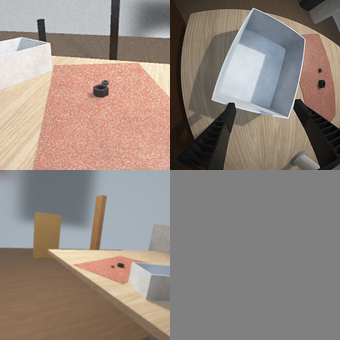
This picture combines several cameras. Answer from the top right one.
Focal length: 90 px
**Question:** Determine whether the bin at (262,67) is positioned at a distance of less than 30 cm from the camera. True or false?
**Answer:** true

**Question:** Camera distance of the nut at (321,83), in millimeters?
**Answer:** 274 mm

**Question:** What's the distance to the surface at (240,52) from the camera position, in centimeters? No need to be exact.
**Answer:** 20 cm

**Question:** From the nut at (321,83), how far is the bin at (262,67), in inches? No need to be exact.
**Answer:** 10 in

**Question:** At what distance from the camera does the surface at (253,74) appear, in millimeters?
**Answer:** 209 mm

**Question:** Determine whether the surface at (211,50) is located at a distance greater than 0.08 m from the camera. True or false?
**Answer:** true

